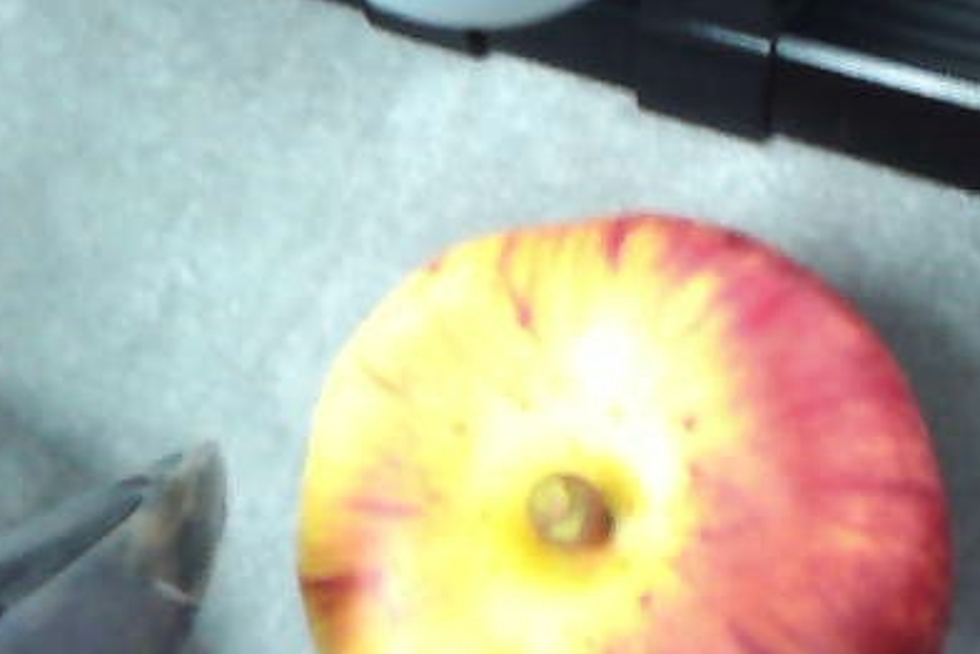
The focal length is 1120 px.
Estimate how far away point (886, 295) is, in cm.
17.8
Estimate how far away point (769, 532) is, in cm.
10.1
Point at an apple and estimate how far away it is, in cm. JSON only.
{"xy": [627, 520], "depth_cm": 10.5}
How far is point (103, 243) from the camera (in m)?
0.202
